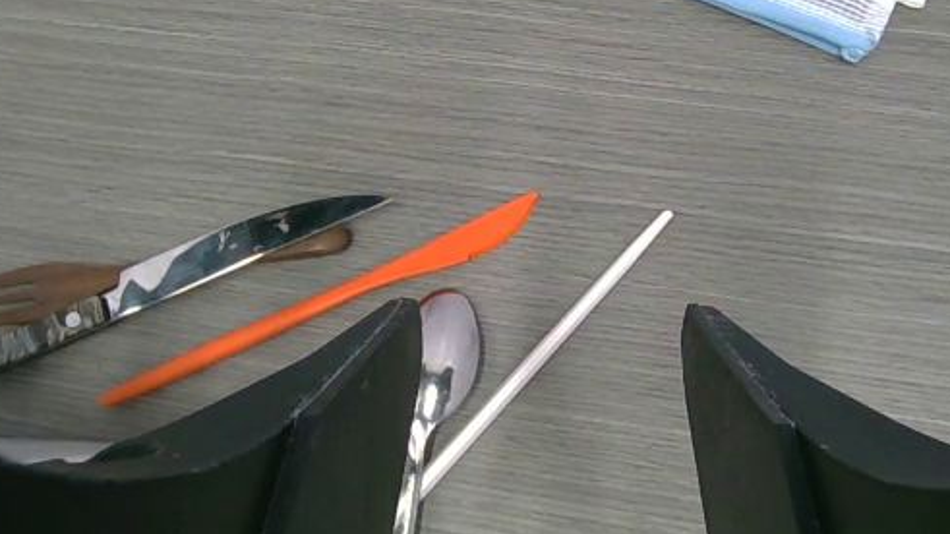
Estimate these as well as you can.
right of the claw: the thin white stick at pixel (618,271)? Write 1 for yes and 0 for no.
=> 1
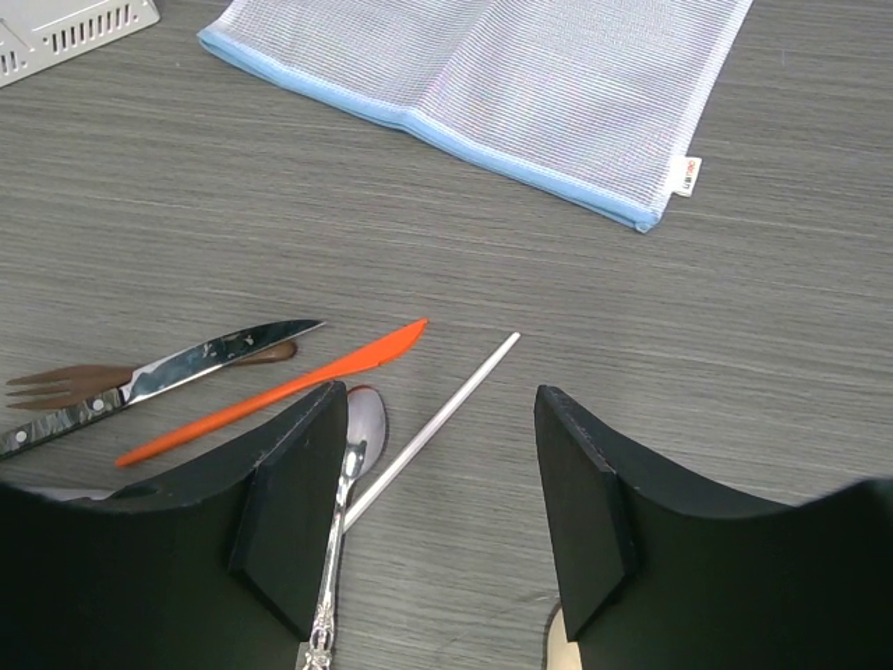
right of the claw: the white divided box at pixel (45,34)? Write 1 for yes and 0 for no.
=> 0
